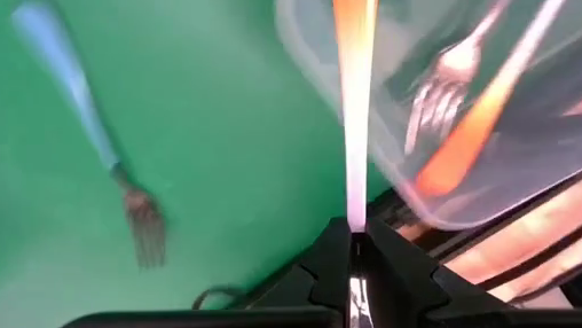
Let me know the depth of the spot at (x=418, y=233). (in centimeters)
About 24.7 cm.

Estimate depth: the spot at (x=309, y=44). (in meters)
About 0.205 m.

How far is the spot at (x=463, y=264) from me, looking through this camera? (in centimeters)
About 26.9 cm.

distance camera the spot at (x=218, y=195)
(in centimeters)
About 26.0 cm.

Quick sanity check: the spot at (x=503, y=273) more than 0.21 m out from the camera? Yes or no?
Yes.

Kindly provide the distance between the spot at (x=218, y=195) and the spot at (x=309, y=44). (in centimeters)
About 12.0 cm.

